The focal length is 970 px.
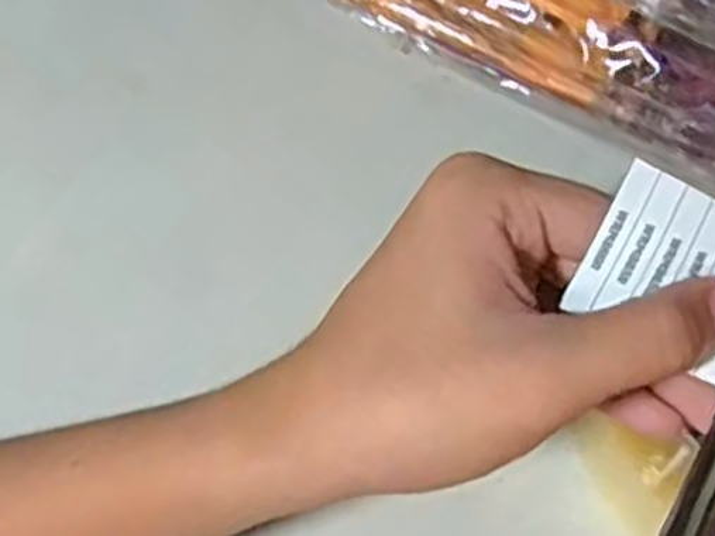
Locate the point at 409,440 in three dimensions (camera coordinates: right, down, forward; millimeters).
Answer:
(13, 43, 237)

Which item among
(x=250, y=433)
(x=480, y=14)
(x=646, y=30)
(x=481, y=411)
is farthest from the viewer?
(x=480, y=14)

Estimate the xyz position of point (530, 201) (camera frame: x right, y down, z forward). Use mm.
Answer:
(45, -18, 251)

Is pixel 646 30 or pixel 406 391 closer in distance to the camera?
pixel 406 391

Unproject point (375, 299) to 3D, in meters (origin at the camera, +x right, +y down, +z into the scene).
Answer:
(0.005, 0.008, 0.253)

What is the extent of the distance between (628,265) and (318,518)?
150mm

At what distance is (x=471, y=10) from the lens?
38.0 cm

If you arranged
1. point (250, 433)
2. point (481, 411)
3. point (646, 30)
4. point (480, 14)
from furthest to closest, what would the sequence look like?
point (480, 14) → point (646, 30) → point (250, 433) → point (481, 411)

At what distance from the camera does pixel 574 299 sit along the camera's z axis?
25.2 centimetres

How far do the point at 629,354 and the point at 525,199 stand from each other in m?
0.050

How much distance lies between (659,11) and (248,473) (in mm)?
216

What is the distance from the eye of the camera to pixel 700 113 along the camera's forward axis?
351 millimetres

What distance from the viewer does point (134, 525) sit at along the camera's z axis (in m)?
0.260

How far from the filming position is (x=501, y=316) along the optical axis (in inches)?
9.32

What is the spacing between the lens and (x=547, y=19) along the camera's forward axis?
36.5 cm

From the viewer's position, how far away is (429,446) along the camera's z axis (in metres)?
0.237

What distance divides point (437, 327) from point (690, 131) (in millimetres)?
175

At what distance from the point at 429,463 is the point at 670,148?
0.629 ft

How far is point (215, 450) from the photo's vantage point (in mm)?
255

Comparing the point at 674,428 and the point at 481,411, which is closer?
the point at 481,411

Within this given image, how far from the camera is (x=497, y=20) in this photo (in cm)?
37.8

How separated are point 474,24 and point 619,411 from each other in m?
0.183

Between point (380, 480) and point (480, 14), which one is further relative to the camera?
point (480, 14)
